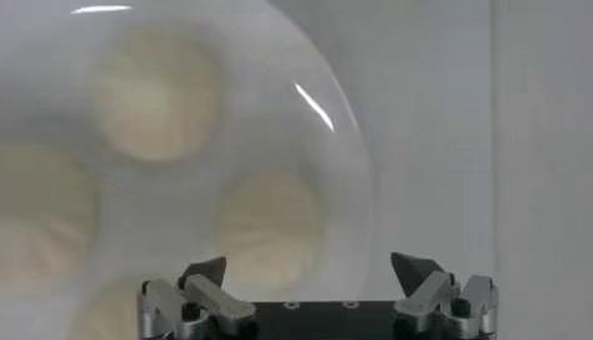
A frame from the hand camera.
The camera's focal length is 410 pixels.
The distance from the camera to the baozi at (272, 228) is 30.0 centimetres.
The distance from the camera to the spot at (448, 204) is 38.5 centimetres.
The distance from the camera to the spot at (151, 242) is 26.1 centimetres.
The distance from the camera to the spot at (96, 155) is 24.9 centimetres.
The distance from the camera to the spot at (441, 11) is 39.2 centimetres.
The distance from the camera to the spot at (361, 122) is 34.5 centimetres.
